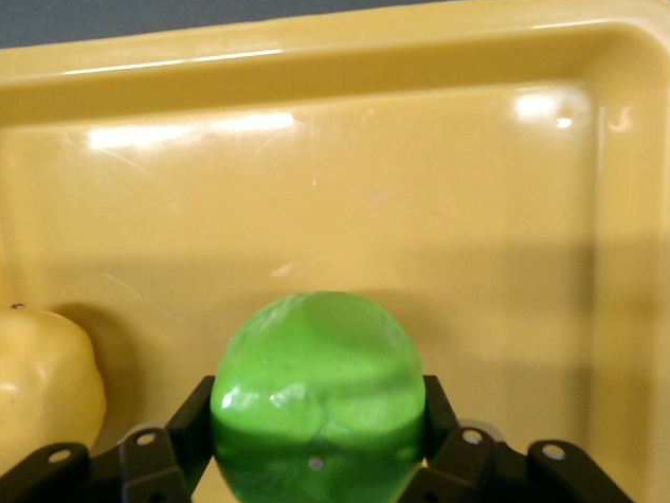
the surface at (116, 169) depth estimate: 0.194 m.
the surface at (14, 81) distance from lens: 0.162 m.
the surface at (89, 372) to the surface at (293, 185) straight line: 0.128 m.
